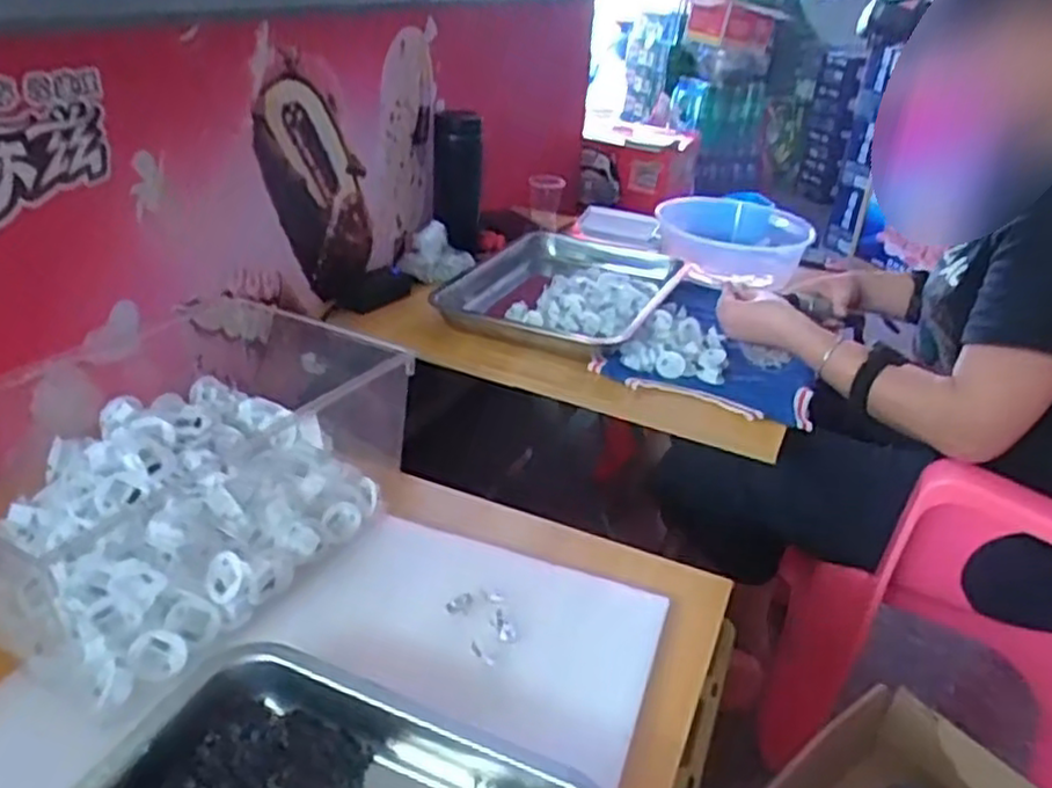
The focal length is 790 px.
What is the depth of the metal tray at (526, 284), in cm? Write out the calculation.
Edge pixels: (429, 299), (685, 266)
Physical size ≈ 38.1 cm
Size in pixels = sqrt((685 - 429)^2 + (299 - 266)^2) = 258 px
Distance from the camera = focal length * physical size / size in pixels = 790 * 38.1 / 258 = 116.7 cm
